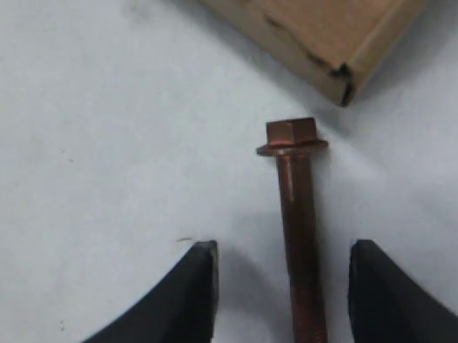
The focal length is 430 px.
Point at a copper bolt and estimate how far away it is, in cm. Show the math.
Pixel: (298, 253)
Endpoints: (292, 119), (293, 330)
Span in the image = √((293 - 292)² + (330 - 119)²) = 211 px
Physical span ≈ 6.2 cm
Distance from the camera = focal length · physical span / span in the image = 430 · 6.2 / 211 = 12.6 cm
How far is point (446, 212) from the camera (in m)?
0.125
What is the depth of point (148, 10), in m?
0.131
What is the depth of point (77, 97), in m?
0.134
